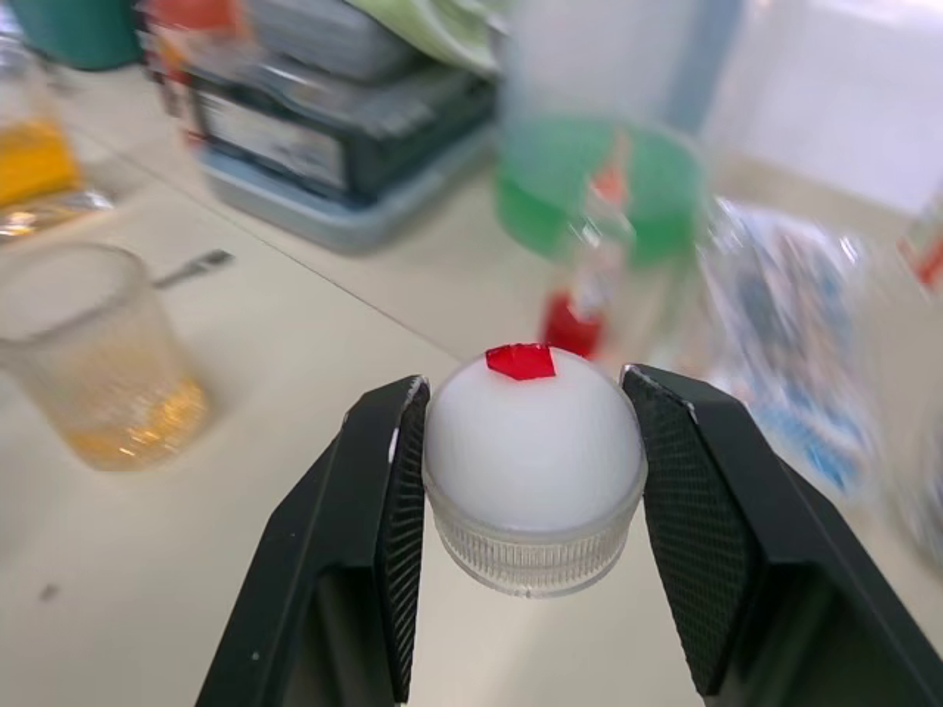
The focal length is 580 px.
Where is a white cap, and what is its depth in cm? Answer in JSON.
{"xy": [535, 457], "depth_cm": 8.6}
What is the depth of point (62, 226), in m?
0.434
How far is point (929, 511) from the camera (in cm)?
27.2
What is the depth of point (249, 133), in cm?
42.0
